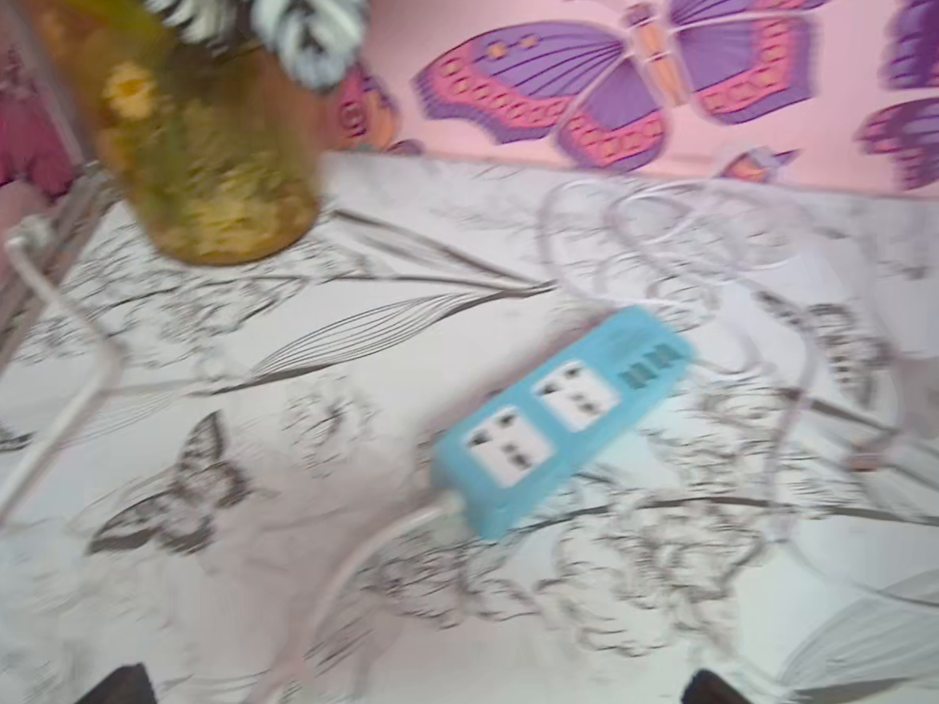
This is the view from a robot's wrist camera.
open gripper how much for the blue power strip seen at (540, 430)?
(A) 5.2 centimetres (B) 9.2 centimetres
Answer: A
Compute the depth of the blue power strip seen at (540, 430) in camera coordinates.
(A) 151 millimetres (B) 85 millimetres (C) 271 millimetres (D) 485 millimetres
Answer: C
